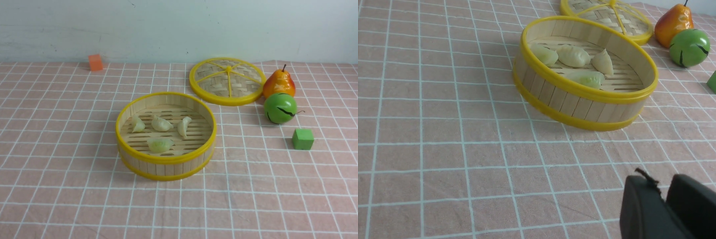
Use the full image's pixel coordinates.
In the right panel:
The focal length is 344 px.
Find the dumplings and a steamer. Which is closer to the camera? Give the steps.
Dumplings: at (572, 55), depth ≈ 56.0 cm
Steamer: at (584, 108), depth ≈ 48.2 cm
Compare the depths: 48.2 < 56.0
Closer: steamer
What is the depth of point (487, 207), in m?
0.368
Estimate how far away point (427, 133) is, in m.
0.425
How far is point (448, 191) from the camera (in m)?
0.371
